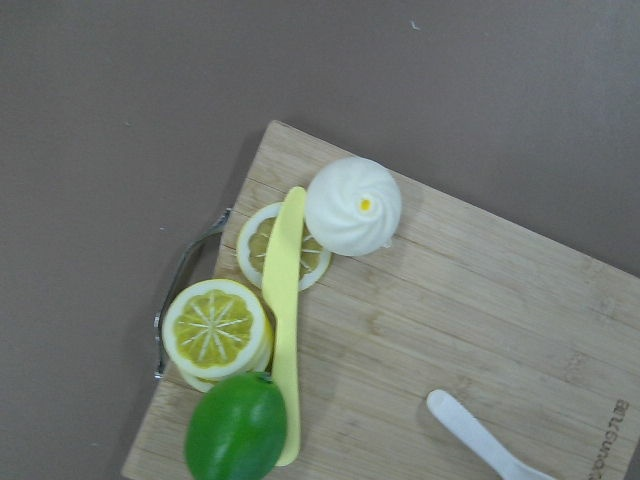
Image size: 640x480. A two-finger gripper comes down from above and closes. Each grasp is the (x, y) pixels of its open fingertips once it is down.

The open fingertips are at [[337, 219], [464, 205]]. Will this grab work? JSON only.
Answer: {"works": false, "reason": "finger_hits_object"}

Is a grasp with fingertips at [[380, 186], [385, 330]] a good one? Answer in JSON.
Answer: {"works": false, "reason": "finger_hits_object"}

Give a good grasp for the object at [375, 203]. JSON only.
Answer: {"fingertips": [[333, 144], [365, 270]]}

